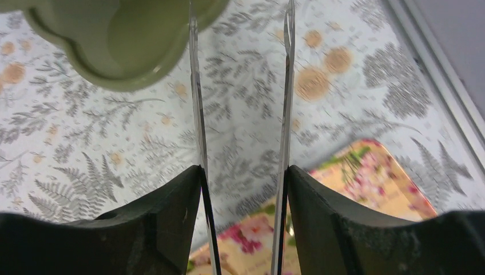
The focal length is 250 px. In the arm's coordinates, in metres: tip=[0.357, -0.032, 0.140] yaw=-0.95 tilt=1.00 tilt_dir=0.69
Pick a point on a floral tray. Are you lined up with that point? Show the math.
Floral tray: pixel (362, 173)
Where the gripper would land if it went straight down: (258, 170)
Error right in the picture ~ 0.114 m
Error up in the picture ~ -0.005 m
Picture right, in the arm's axes = (cos(yaw), sin(yaw)) = (cos(-0.95), sin(-0.95)) = (0.582, -0.813)
Picture up, in the arm's axes = (-sin(yaw), cos(yaw)) = (0.813, 0.582)
Move = error right * picture right + error up * picture up = 0.114 * (0.582, -0.813) + (-0.005) * (0.813, 0.582) = (0.062, -0.096) m
Goal = tip + move = (0.357, -0.032) + (0.062, -0.096) = (0.419, -0.128) m
Length of the move = sqrt(0.062**2 + (-0.096)**2) = 0.114 m
Lined up (within 0.02 m)? 0.114 >= 0.02, so no
